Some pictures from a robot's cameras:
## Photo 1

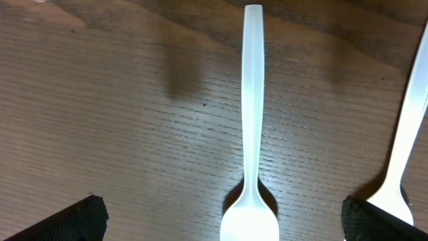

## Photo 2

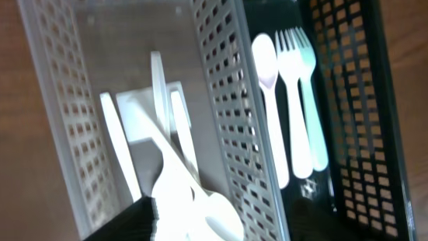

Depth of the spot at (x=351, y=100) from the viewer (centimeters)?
I'd say 23.6 centimetres.

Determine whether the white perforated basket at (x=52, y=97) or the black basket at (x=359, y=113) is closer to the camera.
Should be the white perforated basket.

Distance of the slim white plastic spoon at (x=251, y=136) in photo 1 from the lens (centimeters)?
Around 14.3 centimetres.

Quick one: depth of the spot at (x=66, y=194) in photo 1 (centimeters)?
I'd say 18.0 centimetres.

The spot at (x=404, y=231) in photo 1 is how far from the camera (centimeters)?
Somewhere near 6.3 centimetres.

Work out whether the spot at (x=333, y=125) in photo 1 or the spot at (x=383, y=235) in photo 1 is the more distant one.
The spot at (x=333, y=125) in photo 1 sits farther back.

